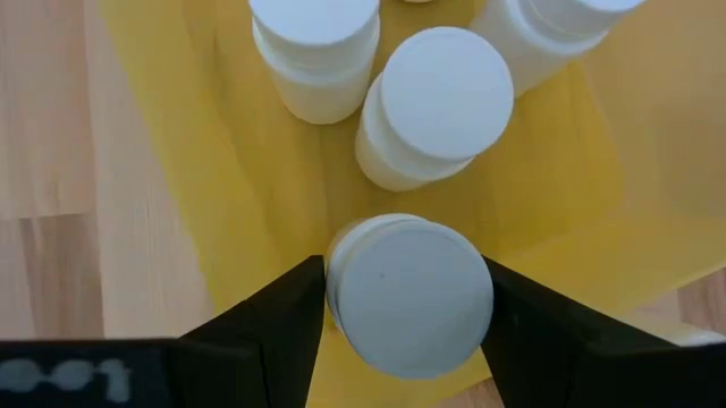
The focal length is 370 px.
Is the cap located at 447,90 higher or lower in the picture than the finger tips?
higher

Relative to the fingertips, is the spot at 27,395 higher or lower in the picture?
lower

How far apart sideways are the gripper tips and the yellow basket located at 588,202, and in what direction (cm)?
10cm to the right

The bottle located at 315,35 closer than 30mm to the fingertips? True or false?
false

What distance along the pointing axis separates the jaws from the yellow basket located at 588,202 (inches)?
3in

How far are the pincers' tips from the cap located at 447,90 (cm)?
5cm

